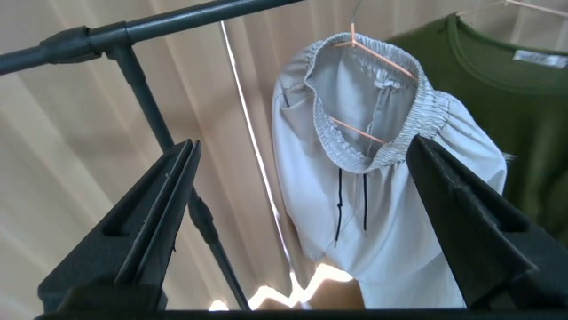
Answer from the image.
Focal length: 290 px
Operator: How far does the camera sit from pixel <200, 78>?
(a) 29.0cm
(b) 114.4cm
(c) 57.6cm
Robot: (c)
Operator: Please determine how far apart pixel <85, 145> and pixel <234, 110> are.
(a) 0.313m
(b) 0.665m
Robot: (a)
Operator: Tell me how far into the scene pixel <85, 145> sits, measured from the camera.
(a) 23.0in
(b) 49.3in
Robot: (a)
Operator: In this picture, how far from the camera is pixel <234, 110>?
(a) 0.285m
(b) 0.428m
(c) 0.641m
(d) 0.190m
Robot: (c)
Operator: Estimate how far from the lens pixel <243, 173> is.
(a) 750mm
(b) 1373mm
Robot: (a)
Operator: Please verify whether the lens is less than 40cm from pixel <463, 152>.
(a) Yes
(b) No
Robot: (a)
